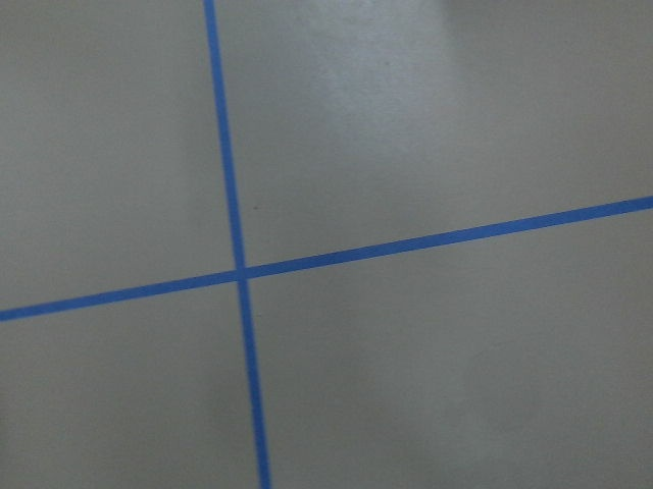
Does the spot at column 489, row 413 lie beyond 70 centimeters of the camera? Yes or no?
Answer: no
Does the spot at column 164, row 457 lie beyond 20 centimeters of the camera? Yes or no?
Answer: yes
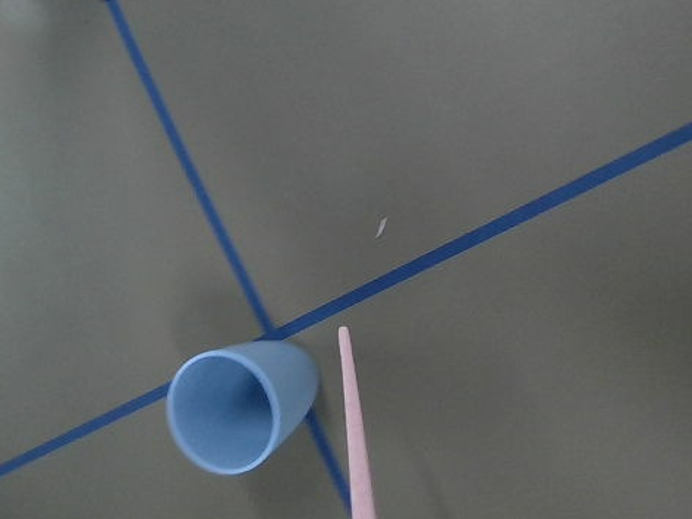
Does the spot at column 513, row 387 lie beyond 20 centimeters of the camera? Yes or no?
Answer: yes
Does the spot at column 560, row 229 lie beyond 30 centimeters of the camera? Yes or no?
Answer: yes
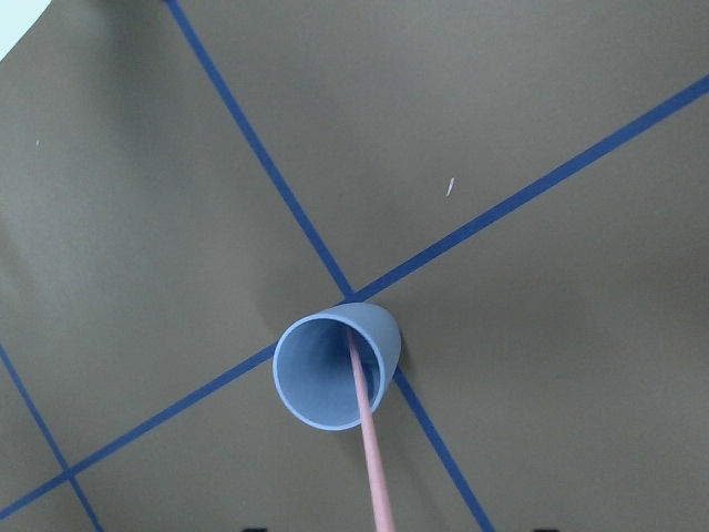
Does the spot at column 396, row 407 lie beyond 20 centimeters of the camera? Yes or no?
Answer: yes
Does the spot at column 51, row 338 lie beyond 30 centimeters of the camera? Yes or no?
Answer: yes
